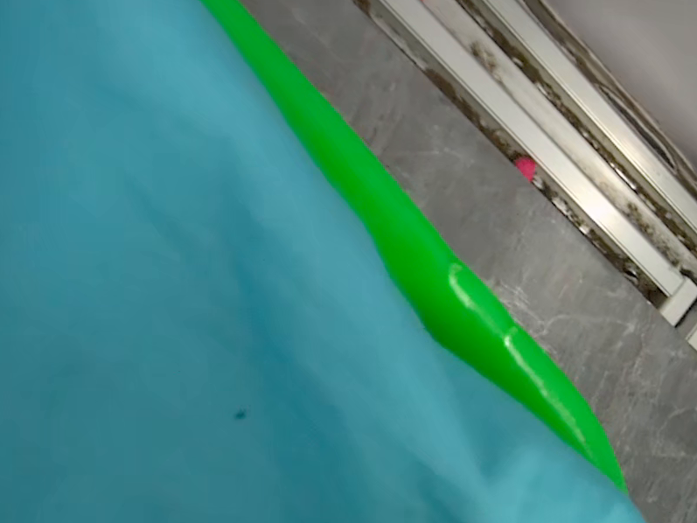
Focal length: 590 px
Which is nearer in depth, the point at 645,324 or the point at 561,24?

The point at 645,324.

At what distance from the camera does the point at 452,132 appear? [centimetres]

20.7 centimeters.

Where along the depth axis is the point at 451,135, counting from the camera? [centimetres]

20.7 centimeters.

What's the distance from my viewpoint to the point at 561,167? [centimetres]

23.5 centimeters.

What's the camera's distance to the point at 568,24? [centimetres]

25.9 centimeters.

